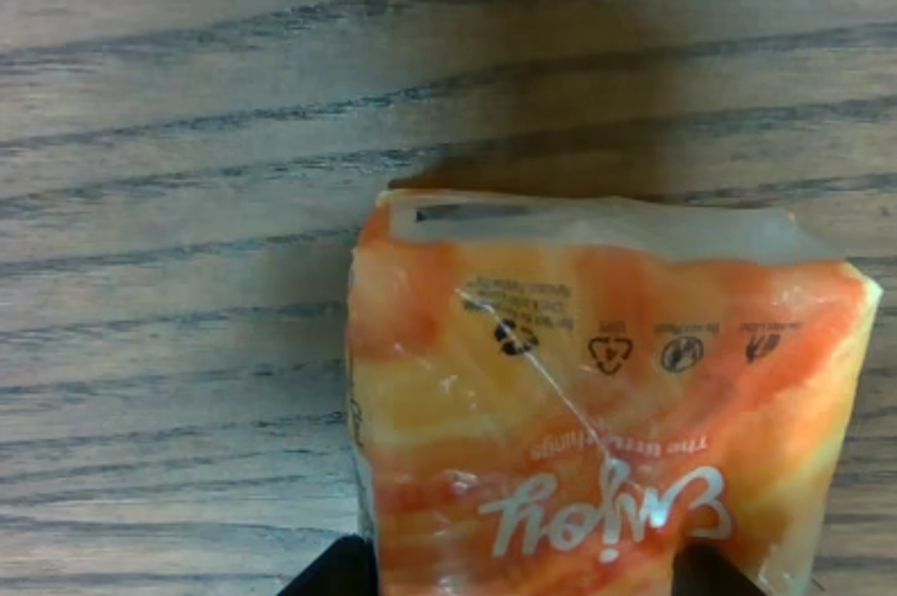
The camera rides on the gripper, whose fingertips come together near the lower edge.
Query: What's the straight-line gap from fingertip to the packet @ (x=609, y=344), in cm? A rough figure will do. Spell it out.
Result: Four centimetres
